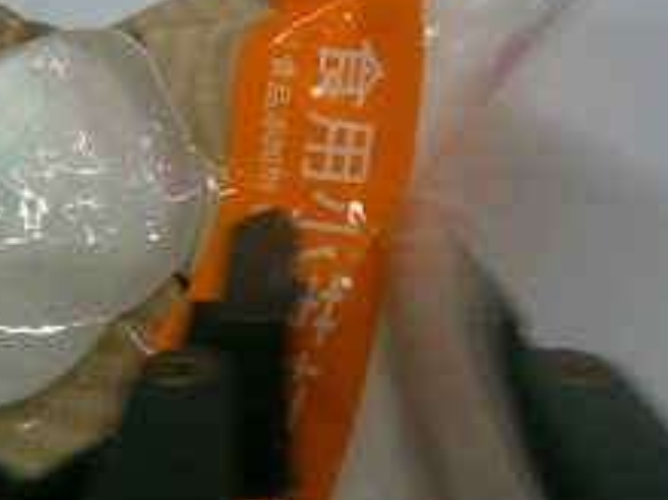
1. 0.072 meters — is the packet at pixel (93, 214) closer than that to the camera? (yes/no)
no
2. 0.2 meters — is the spot at (367, 483) closer than that to the camera? (yes/no)
yes
3. 0.11 meters — is the spot at (578, 166) closer than that to the camera? (yes/no)
no
4. 0.09 meters — is the spot at (114, 193) closer than that to the camera? (yes/no)
no
5. 0.052 meters — is the spot at (367, 202) closer than that to the camera? (yes/no)
no
6. 0.2 meters — is the spot at (62, 126) closer than that to the camera? (yes/no)
yes
7. How far back from the lens is the spot at (324, 150)?
0.11 meters
8. What's the depth of the spot at (154, 227) in this frame?
0.11 meters
